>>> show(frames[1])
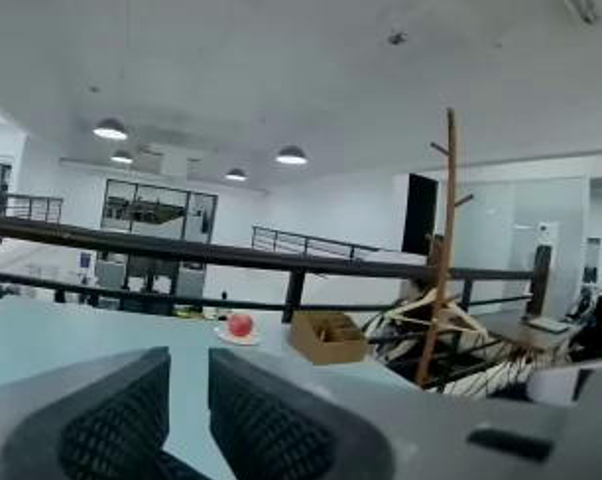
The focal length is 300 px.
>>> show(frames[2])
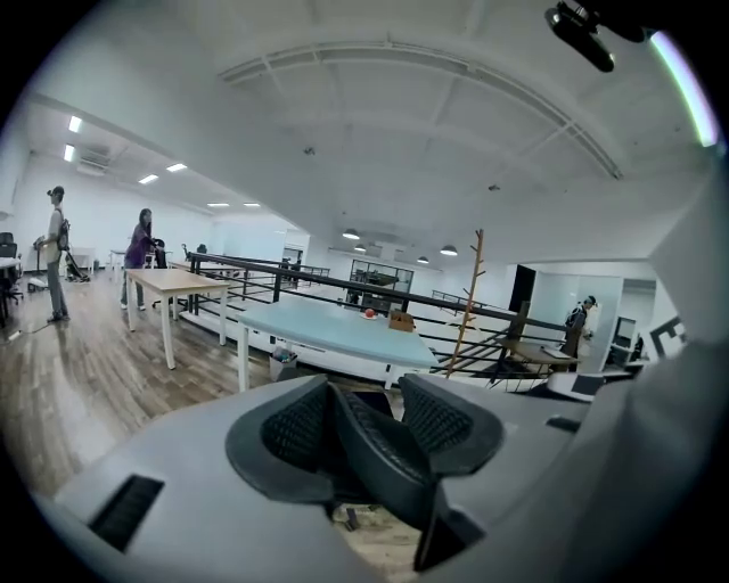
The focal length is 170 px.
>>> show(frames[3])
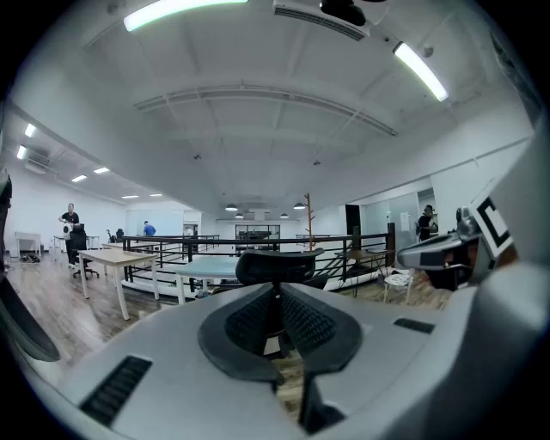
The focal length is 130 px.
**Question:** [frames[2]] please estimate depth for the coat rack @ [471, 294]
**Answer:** Around 135 centimeters.

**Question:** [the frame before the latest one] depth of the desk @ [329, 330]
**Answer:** Somewhere near 105 centimeters.

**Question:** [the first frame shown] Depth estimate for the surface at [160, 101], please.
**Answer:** About 482 centimeters.

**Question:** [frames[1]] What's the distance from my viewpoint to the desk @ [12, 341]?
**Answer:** The desk @ [12, 341] sits about 48 centimeters away.

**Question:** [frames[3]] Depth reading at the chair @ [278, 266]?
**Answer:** 45 centimeters from the camera.

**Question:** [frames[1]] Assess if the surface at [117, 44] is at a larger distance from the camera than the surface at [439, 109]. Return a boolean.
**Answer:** False

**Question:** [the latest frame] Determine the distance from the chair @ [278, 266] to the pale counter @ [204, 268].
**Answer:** Somewhere around 114 centimeters.

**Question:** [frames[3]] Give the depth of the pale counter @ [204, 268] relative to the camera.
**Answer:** 123 centimeters or so.

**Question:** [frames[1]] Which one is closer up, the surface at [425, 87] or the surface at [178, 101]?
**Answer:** The closer one is the surface at [425, 87].

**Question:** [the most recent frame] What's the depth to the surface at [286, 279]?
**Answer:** It's about 45 centimeters away.

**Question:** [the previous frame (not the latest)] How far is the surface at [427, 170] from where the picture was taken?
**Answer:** Looks like 315 centimeters.

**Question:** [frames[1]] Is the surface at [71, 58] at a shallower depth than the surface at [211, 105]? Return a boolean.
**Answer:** True

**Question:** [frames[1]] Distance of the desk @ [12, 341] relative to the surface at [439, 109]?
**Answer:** Approximately 495 centimeters.

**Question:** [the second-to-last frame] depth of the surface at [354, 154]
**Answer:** 308 centimeters, roughly.

